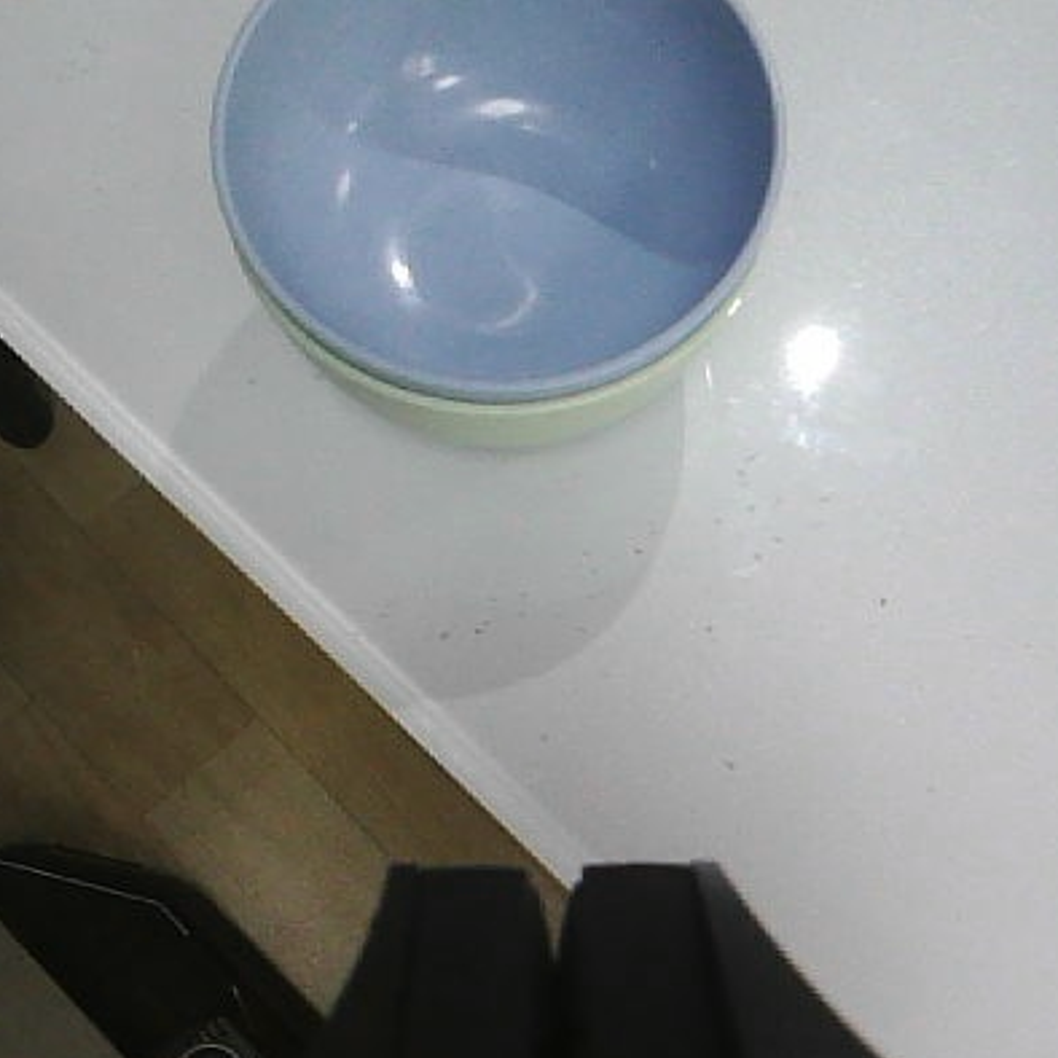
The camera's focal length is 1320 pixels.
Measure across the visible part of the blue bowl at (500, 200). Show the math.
True span ≈ 12.8 cm
Edge pixels: (221, 201), (769, 201)
Span in the image = 769 − 221 = 548 px
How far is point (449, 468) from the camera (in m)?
0.362
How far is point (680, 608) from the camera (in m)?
0.348
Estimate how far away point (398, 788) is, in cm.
112.9
